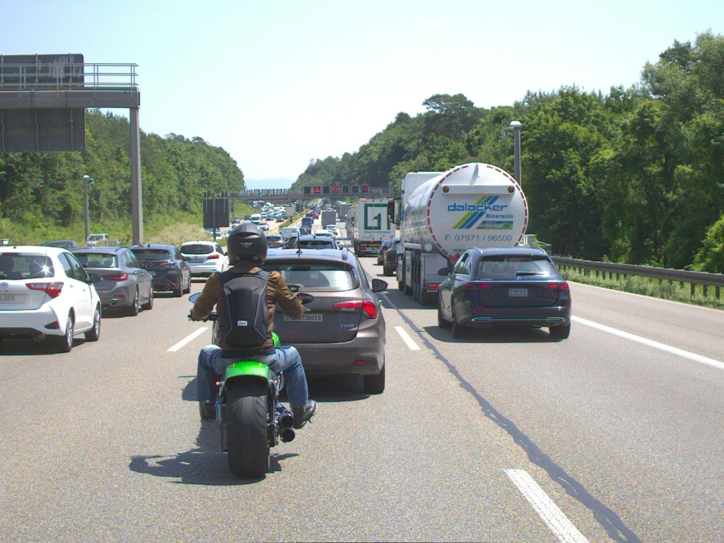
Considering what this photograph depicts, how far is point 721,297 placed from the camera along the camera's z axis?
38971 millimetres

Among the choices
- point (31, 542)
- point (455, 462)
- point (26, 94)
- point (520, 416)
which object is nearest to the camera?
point (31, 542)

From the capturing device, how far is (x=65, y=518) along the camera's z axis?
871 cm

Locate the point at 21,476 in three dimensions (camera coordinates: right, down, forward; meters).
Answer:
(-2.26, 1.35, 10.28)

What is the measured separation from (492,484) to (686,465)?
172 cm

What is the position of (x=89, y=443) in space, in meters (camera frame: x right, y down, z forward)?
(-2.09, 1.31, 11.92)

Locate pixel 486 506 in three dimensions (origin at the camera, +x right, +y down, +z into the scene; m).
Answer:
(0.73, 1.36, 9.04)

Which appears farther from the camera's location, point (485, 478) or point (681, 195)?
point (681, 195)

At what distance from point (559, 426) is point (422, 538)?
517 centimetres

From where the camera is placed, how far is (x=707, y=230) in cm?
7828

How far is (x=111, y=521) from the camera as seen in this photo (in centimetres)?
860

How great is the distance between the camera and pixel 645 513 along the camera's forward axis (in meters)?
8.93

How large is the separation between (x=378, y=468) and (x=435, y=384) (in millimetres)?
6527

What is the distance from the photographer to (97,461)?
1094 centimetres

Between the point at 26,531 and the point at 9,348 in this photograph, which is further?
the point at 9,348

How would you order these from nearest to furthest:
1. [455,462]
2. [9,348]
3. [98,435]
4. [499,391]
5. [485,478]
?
[485,478]
[455,462]
[98,435]
[499,391]
[9,348]

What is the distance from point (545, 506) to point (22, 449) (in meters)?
4.39

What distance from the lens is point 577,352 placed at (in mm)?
21916

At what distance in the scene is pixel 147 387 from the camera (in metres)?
16.7

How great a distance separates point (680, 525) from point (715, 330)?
19.1 meters

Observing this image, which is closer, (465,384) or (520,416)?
(520,416)

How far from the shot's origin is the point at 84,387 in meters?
16.5

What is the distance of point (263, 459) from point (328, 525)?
1.22m
